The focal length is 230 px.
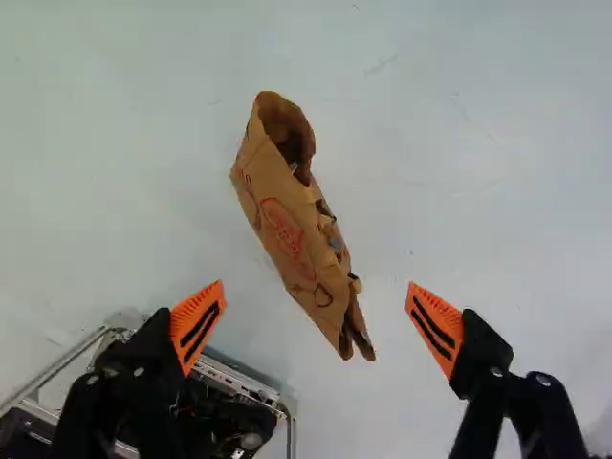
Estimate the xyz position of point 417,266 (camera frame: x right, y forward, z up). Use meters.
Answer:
(0.303, 0.674, -0.083)

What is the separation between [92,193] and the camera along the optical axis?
0.578 meters

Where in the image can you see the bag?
(292, 235)

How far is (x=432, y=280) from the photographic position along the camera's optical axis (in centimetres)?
68.9

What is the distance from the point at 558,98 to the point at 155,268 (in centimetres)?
118.1

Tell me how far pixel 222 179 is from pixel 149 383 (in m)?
0.561

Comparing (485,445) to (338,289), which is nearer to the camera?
(485,445)

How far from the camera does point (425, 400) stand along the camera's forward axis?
2.593ft

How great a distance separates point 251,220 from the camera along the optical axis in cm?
56.4

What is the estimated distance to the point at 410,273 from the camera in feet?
2.226

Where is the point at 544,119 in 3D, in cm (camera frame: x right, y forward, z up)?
(61.8, 59.6, 32.0)

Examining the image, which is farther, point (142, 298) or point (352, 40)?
point (142, 298)

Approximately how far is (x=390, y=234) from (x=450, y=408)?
0.699 meters

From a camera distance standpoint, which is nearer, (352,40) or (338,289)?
(338,289)

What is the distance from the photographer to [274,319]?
0.684m

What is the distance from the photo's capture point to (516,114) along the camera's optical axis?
1.935 ft

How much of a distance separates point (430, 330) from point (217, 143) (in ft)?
1.986

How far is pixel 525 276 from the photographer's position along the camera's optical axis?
0.704m
